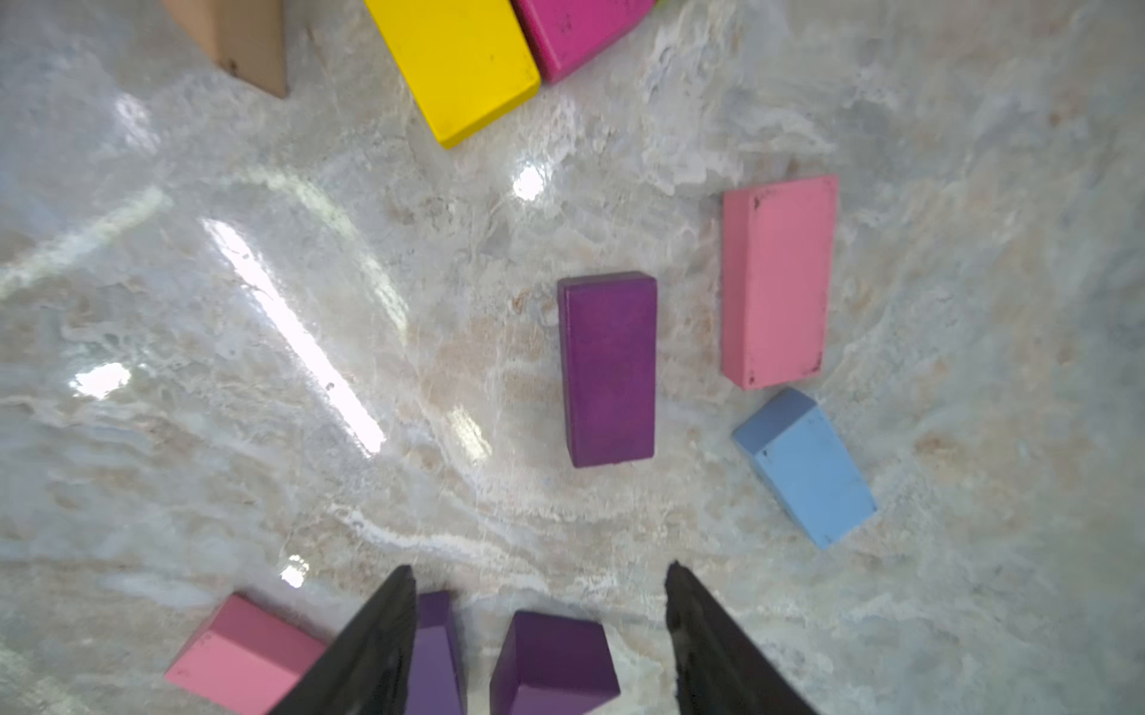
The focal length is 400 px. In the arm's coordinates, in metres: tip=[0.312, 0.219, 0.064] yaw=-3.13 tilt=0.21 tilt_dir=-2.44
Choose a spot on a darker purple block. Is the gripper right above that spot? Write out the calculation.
Darker purple block: pixel (435, 668)
Where the gripper would land: (525, 451)
Gap right in the picture ~ -0.037 m
Gap up in the picture ~ -0.081 m
Picture right, in the arm's axes = (cos(yaw), sin(yaw)) = (cos(-3.13), sin(-3.13)) = (-1.000, -0.012)
Picture up, in the arm's axes = (-sin(yaw), cos(yaw)) = (0.012, -1.000)
Move = gap right * picture right + gap up * picture up = -0.037 * (-1.000, -0.012) + (-0.081) * (0.012, -1.000) = (0.036, 0.081) m
Target = tip + move = (0.312, 0.219) + (0.036, 0.081) = (0.348, 0.300) m
Length of the move = sqrt(0.036**2 + 0.081**2) = 0.089 m
Lined up (within 0.02 m)? 0.089 >= 0.02, so no
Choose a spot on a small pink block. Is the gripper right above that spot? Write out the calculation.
Small pink block: pixel (777, 217)
Where the gripper would land: (525, 451)
Gap right in the picture ~ 0.075 m
Gap up in the picture ~ 0.078 m
Picture right, in the arm's axes = (cos(yaw), sin(yaw)) = (cos(-3.13), sin(-3.13)) = (-1.000, -0.012)
Picture up, in the arm's axes = (-sin(yaw), cos(yaw)) = (0.012, -1.000)
Move = gap right * picture right + gap up * picture up = 0.075 * (-1.000, -0.012) + 0.078 * (0.012, -1.000) = (-0.074, -0.079) m
Target = tip + move = (0.312, 0.219) + (-0.074, -0.079) = (0.238, 0.140) m
Length of the move = sqrt((-0.074)**2 + (-0.079)**2) = 0.108 m
Lined up (within 0.02 m)? 0.108 >= 0.02, so no
